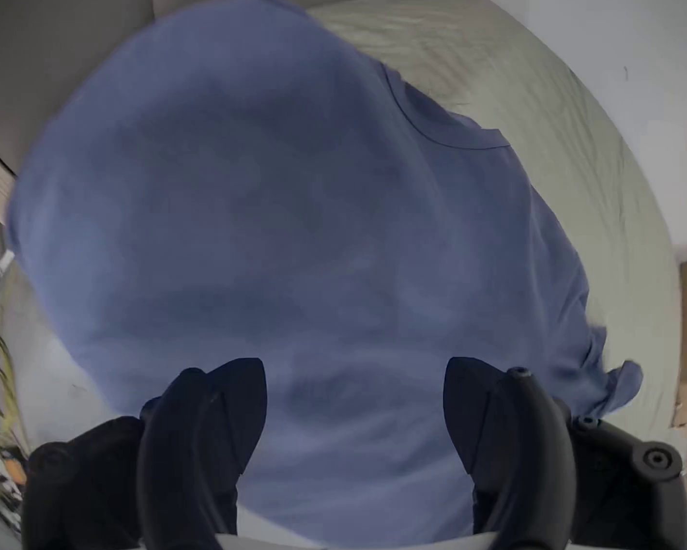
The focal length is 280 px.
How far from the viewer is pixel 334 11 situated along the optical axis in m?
0.222

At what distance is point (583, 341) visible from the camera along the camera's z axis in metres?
0.218

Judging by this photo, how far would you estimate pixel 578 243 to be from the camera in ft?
0.808

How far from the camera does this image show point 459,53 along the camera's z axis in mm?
267

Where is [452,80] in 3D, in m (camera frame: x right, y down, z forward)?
(0.123, -0.216, 0.241)

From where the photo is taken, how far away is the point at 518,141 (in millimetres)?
250

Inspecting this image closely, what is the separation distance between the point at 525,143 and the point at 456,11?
13.79 inches

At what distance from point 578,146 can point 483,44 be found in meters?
0.240

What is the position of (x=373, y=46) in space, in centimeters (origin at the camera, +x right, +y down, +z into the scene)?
(2.9, -23.7, 21.9)

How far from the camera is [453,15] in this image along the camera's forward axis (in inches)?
12.43

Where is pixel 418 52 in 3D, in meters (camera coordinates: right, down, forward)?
(0.086, -0.255, 0.239)

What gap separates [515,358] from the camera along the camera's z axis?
0.607 ft

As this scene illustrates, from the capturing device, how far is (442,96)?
226 mm

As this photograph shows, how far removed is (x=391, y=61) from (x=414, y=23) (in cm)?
13.8

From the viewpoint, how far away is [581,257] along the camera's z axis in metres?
0.243

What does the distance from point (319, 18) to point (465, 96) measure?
0.186 meters
